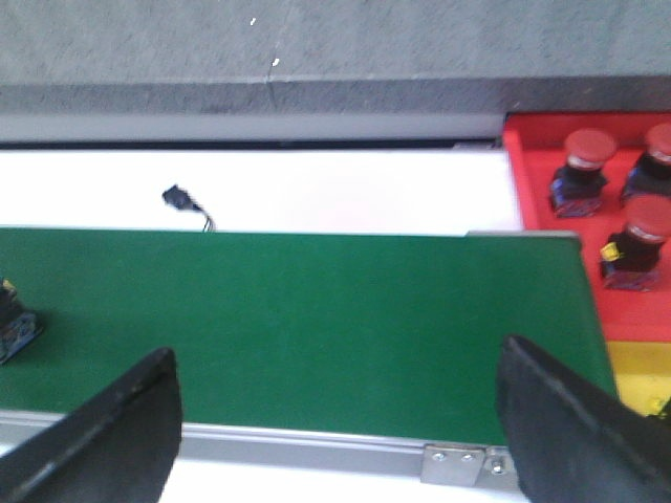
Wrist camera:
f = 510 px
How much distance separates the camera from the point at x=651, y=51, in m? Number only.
0.457
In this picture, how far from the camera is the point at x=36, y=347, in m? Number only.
0.343
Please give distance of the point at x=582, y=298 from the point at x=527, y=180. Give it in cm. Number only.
14.9
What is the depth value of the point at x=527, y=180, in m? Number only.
0.456
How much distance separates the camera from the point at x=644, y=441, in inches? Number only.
2.8
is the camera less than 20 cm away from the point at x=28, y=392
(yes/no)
No.
